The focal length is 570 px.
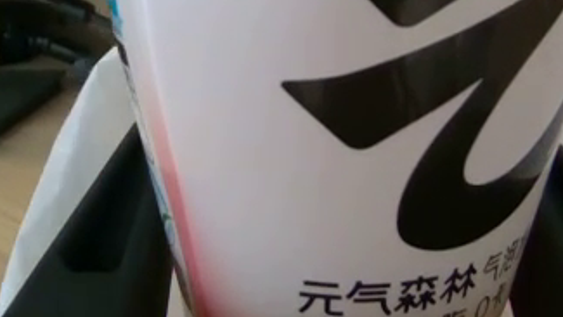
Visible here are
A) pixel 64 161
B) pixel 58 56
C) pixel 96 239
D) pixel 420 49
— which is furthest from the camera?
pixel 58 56

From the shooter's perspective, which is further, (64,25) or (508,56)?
(64,25)

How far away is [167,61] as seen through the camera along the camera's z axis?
0.203 feet

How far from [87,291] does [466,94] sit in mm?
55

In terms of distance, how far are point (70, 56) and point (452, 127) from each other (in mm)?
486

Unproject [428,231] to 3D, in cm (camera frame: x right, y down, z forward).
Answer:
(1.8, 0.9, 7.1)

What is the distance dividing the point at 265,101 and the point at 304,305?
30 mm

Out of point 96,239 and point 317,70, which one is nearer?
point 317,70

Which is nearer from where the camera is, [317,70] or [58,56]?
[317,70]

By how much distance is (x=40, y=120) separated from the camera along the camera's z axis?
0.407 metres

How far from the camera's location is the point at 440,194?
0.225 feet

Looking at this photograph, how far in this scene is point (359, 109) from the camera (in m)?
0.061

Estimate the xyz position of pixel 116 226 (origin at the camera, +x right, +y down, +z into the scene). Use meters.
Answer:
(-0.026, 0.011, 0.091)

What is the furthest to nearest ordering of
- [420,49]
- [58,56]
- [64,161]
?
[58,56] > [64,161] > [420,49]

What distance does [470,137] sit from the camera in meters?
0.065

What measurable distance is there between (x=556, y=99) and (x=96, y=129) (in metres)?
0.089

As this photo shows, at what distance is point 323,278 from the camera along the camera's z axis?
7.3 cm

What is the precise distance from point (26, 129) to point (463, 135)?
1.268ft

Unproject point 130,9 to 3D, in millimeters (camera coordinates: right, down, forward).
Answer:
(-17, -17, 62)

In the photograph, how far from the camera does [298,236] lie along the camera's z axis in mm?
70

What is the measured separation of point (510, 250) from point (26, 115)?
398 millimetres

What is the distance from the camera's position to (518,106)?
0.216ft

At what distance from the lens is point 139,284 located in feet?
0.265
